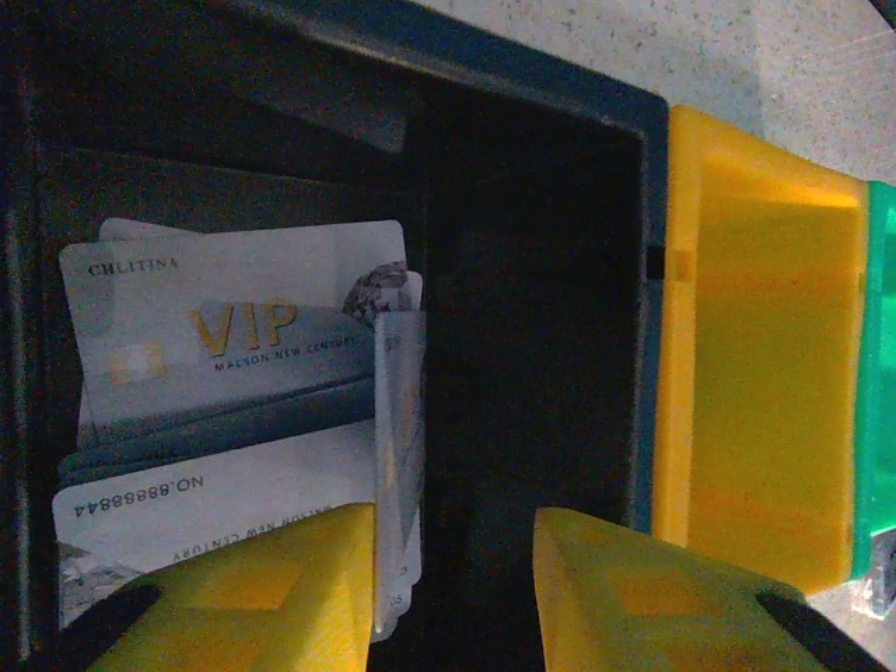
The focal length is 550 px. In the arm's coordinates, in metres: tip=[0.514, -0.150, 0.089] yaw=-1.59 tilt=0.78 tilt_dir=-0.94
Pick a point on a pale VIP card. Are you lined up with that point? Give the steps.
Pale VIP card: at (238, 336)
Spot straight below the gripper: (309, 459)
Offset right in the picture: about -0.017 m
Offset up in the picture: about 0.033 m
Picture right, in the arm's axes = (cos(yaw), sin(yaw)) = (cos(-1.59), sin(-1.59)) = (-0.019, -1.000)
Picture up, in the arm's axes = (-sin(yaw), cos(yaw)) = (1.000, -0.019)
Move = offset right * picture right + offset up * picture up = -0.017 * (-0.019, -1.000) + 0.033 * (1.000, -0.019) = (0.033, 0.016) m
Goal = tip + move = (0.514, -0.150) + (0.033, 0.016) = (0.547, -0.134) m
Length of the move = sqrt(0.033^2 + 0.016^2) = 0.037 m
Lined up (within 0.02 m)? 0.037 >= 0.02, so no
